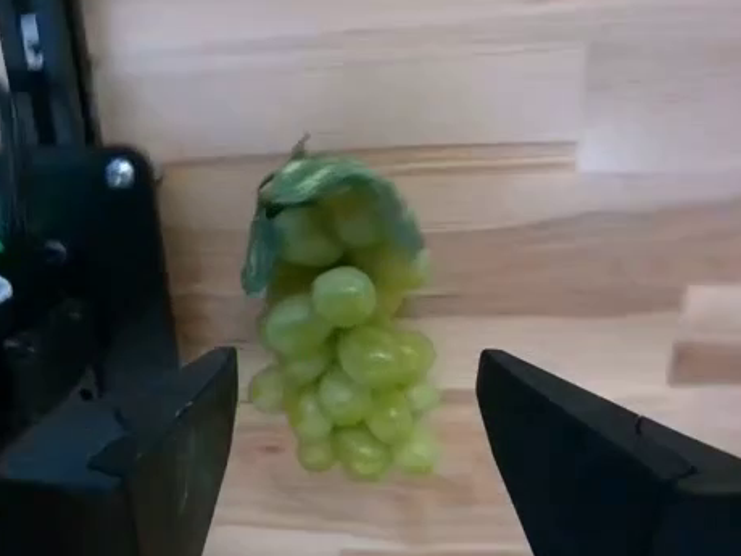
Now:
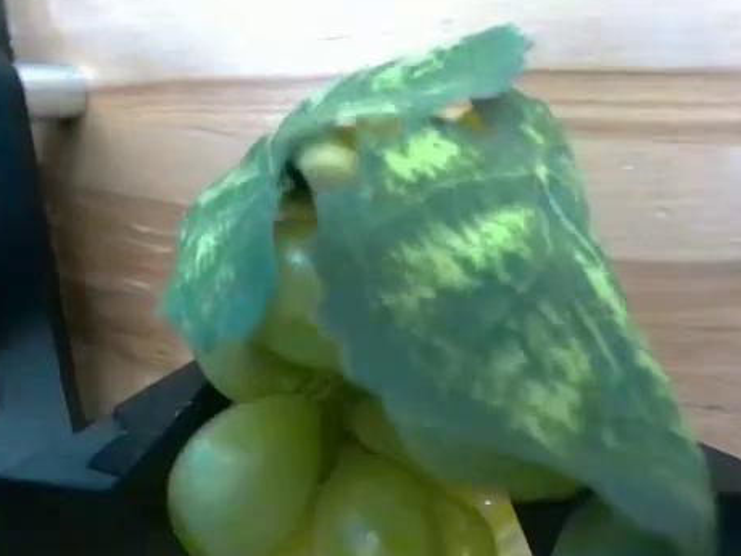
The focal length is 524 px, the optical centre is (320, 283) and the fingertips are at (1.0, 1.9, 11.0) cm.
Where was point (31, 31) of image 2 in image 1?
[117, 129]
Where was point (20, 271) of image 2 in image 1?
[143, 285]
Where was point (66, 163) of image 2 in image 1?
[158, 212]
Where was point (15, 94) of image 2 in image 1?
[147, 172]
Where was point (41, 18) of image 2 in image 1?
[124, 121]
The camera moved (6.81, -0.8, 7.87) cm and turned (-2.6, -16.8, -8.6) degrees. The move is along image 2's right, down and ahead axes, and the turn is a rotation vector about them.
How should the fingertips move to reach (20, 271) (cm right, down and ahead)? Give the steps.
Same point in image 1: (143, 285)
Lens distortion: small
Corrected for the turn = (143, 285) rotated by (2.6, 16.8, 8.6) degrees = (306, 248)
Shift in x = 306 - 20 = 286 px
Pixels from centre = 306 - 320 = -14 px
Depth = (focal length * move right - pixels from centre * move ahead) / shift = (524 * 6.81 - (-14) * 7.87) / 286 = (3568.44 - (-110.18)) / 286 = 3678.62 / 286 = 12.9 cm
Right of the camera = (x - centre x) * depth / focal length = (20 - 320) * 12.9 / 524 = -7.4 cm
Down from the camera = (y - centre y) * depth / focal length = (271 - 283) * 12.9 / 524 = -0.3 cm
Offset = (right, down, depth) - fingertips = (-7.4, -0.3, 12.9) - (1.0, 1.9, 11.0) = (-8.4, -2.2, 1.9) cm
Would closing now pinch that exact spot? no
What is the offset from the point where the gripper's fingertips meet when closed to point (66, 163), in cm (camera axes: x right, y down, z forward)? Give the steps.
Same point in image 1: (158, 212)
Lens distortion: small
Corrected for the turn = (158, 212) rotated by (2.6, 16.8, 8.6) degrees = (329, 180)
Shift in x = 329 - 66 = 263 px
Pixels from centre = 329 - 320 = 9 px
Depth = (focal length * move right - pixels from centre * move ahead) / shift = (524 * 6.81 - 9 * 7.87) / 263 = (3568.44 - 70.83) / 263 = 3497.61 / 263 = 13.3 cm
Right of the camera = (x - centre x) * depth / focal length = (66 - 320) * 13.3 / 524 = -6.4 cm
Down from the camera = (y - centre y) * depth / focal length = (163 - 283) * 13.3 / 524 = -3.0 cm
Offset = (right, down, depth) - fingertips = (-6.4, -3.0, 13.3) - (1.0, 1.9, 11.0) = (-7.4, -4.9, 2.3) cm
Would closing now pinch that exact spot? no
